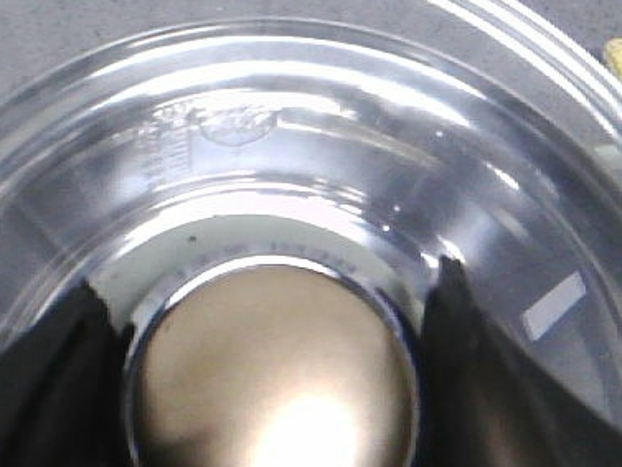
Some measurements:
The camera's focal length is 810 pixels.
1. Of point (537, 240) and point (99, 416), which one is farther from the camera?
(A) point (537, 240) (B) point (99, 416)
(A)
2. Estimate the camera's range to point (10, 241).
(A) 15.2 inches (B) 3.3 inches (C) 7.1 inches
(C)
3. Please determine how far apart point (99, 416) and point (302, 50) are.
(A) 10.8 inches (B) 3.8 inches (C) 18.1 inches (D) 6.4 inches
(B)
4. Say which is more distant from the camera: point (302, 50) or point (358, 261).
(A) point (302, 50) (B) point (358, 261)
(A)
5. Please tell me the depth of point (159, 433) as seen from the camera.
(A) 38.0 inches (B) 18.2 inches (C) 8.7 inches (D) 4.2 inches
(D)
